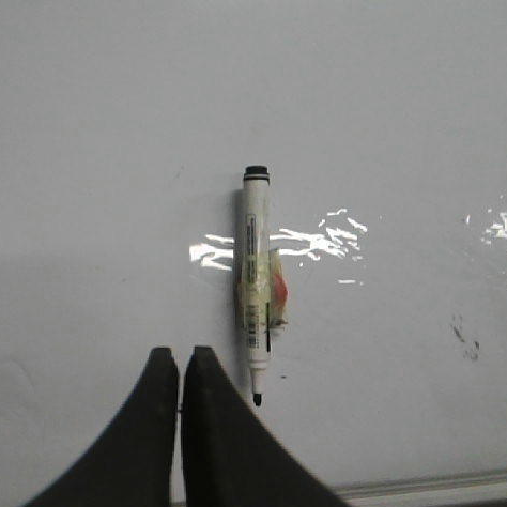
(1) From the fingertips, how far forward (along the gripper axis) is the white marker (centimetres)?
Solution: I'd say 17.1 centimeters.
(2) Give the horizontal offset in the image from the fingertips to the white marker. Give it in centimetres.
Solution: From here, 4.5 centimeters right.
